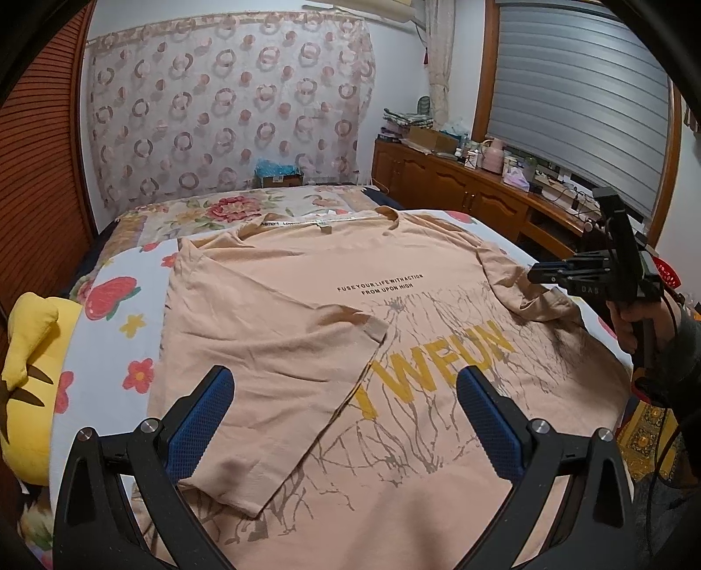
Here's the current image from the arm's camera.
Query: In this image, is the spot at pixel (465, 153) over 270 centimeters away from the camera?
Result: no
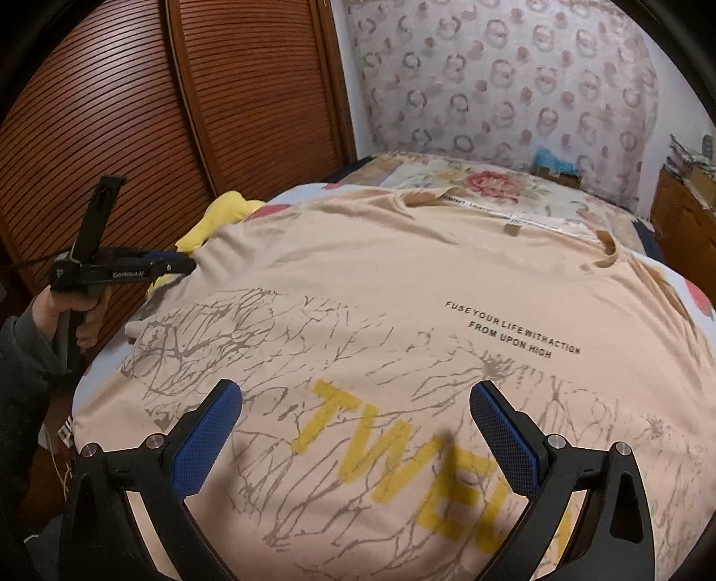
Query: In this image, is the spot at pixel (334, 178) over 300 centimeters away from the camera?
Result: no
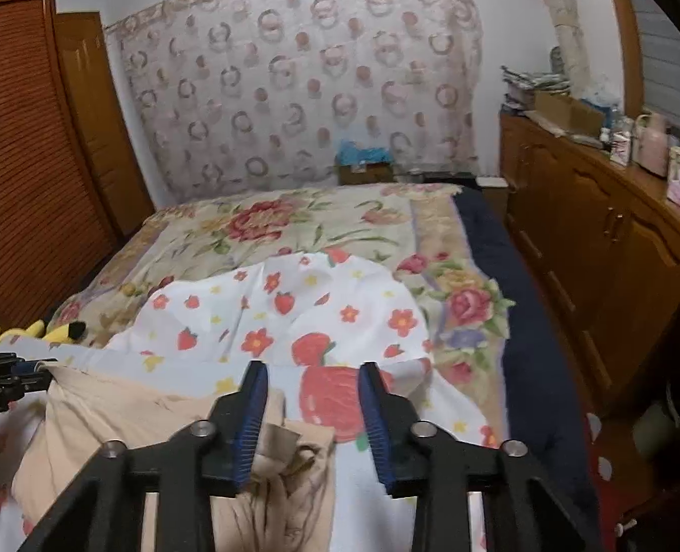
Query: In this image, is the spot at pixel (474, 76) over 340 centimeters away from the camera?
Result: no
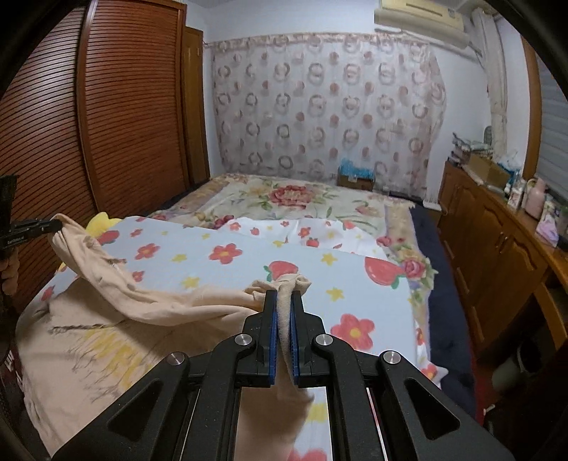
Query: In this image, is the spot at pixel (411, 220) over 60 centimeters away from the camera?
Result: yes
